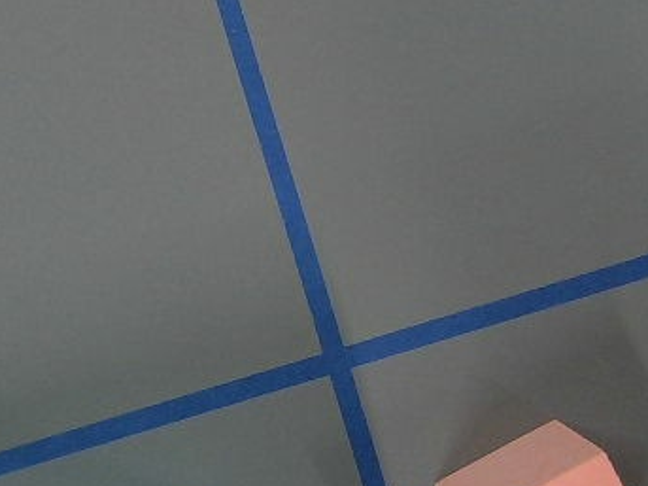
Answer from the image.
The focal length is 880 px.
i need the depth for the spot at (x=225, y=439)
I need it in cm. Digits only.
40.1
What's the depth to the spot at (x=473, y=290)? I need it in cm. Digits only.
40.9
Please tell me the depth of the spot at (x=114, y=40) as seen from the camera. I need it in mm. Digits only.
392
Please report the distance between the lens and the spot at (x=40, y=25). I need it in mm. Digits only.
390
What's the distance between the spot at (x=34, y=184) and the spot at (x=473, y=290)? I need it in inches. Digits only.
8.1
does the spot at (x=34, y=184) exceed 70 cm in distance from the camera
Nope
